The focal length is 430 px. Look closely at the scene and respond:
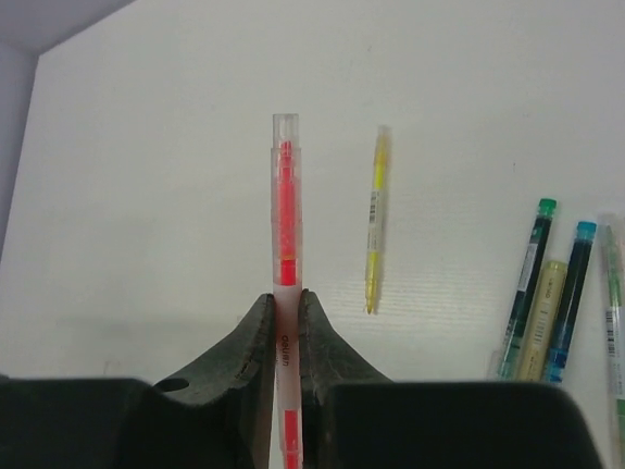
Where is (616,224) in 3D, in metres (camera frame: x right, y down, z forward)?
(0.172, -0.005, 0.243)

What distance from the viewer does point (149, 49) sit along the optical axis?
550mm

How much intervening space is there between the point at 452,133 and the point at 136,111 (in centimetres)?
40.2

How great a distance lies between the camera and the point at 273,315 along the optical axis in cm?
12.1

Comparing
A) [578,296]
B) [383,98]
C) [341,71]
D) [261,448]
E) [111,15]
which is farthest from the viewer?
[111,15]

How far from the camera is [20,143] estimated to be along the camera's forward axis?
734mm

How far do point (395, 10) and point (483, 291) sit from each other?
239 millimetres

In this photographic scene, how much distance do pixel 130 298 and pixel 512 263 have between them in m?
0.383

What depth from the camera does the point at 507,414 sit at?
0.105 ft

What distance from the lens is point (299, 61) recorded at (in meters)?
0.403

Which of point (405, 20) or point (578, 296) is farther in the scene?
point (405, 20)

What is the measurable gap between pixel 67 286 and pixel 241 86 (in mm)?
341

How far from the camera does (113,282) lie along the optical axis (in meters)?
0.489

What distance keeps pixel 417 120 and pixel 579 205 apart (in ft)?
0.411

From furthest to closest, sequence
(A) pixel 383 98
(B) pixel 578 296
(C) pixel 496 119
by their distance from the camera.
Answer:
(A) pixel 383 98, (C) pixel 496 119, (B) pixel 578 296

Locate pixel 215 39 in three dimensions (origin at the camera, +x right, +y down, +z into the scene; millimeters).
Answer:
(-108, -216, 479)

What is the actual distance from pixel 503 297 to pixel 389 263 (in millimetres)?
80

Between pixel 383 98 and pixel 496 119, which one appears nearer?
pixel 496 119

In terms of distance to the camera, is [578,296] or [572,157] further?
[572,157]

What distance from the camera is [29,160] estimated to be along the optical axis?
0.678 metres

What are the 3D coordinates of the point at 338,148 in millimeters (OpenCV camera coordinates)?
(21, -71, 358)

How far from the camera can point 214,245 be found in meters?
0.412

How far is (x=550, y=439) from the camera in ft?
0.102
